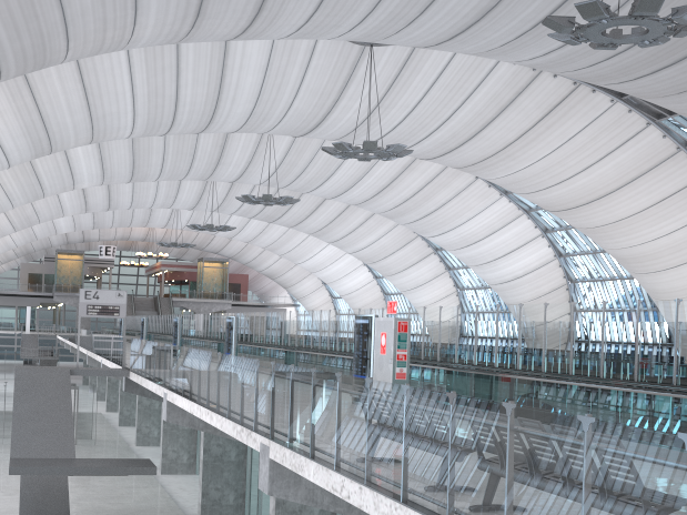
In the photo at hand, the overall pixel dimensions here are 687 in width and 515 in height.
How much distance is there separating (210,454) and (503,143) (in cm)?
2583

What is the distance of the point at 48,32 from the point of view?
28241 millimetres

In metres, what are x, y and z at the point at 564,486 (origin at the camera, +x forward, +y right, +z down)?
(6.20, 1.38, 1.44)

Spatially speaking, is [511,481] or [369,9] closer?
[511,481]

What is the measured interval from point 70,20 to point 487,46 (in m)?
15.4

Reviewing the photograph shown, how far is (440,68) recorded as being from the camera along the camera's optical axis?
152ft

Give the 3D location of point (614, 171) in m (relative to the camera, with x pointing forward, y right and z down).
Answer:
(52.19, 13.89, -4.38)

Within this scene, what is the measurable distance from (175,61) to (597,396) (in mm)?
32700

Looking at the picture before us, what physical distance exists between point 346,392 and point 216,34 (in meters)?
24.9

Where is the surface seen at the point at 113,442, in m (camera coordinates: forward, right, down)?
(52.17, -12.45, 10.00)

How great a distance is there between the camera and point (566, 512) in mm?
6149

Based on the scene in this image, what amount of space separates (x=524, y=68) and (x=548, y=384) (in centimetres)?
3324

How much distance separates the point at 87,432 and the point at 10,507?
59.0ft

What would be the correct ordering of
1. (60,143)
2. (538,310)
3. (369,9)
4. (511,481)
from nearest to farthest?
(511,481) → (538,310) → (369,9) → (60,143)

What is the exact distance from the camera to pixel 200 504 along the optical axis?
3290 cm

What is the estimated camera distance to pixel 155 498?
117ft

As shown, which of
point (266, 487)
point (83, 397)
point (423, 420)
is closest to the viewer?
point (423, 420)

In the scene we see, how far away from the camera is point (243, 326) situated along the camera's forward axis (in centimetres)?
4388

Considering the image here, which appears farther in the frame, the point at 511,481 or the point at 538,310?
the point at 538,310

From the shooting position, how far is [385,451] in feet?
30.0

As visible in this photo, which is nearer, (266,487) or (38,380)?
(266,487)

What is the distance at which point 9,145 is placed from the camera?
44634 mm

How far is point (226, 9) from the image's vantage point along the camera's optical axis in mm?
30524
